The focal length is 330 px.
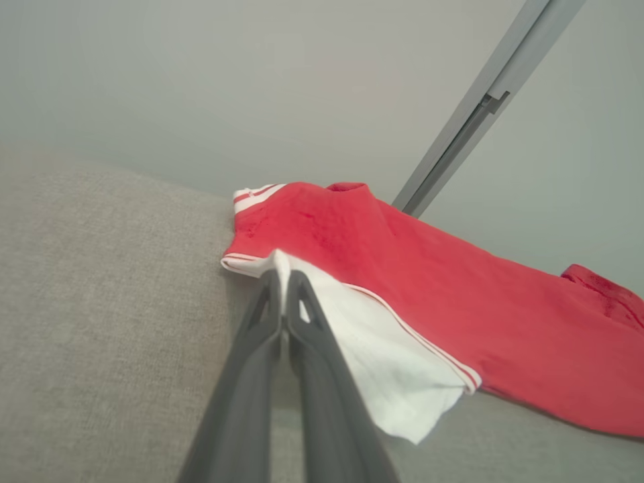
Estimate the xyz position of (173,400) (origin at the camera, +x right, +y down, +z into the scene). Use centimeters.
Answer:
(-6.1, 6.6, 12.7)

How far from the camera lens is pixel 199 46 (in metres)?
0.419

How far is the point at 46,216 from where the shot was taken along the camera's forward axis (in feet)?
0.566

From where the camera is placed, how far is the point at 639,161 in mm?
619

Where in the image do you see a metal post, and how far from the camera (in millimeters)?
(484, 101), 531 millimeters

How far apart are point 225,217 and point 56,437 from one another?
0.171m

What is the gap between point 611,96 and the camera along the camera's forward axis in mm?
539

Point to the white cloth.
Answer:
(376, 343)

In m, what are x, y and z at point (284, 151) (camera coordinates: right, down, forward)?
(-0.060, -0.143, 0.527)

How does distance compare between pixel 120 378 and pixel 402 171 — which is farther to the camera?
pixel 402 171

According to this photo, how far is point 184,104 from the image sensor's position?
1.508ft

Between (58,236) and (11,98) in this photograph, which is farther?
(11,98)

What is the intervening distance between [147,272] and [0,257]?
6.8 centimetres

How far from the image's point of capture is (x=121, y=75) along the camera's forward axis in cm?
42.4

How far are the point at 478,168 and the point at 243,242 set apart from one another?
20.53 inches

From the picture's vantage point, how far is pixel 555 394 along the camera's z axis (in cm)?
22.3

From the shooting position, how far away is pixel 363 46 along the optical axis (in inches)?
17.75

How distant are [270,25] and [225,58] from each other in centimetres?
7.2

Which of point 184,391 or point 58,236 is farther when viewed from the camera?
point 58,236
